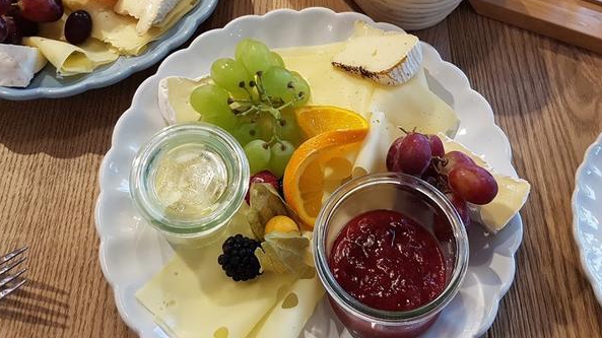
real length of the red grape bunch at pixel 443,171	0.066 metres.
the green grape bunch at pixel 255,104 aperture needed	0.068 metres.
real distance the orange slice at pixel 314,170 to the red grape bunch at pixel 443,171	0.076 metres.
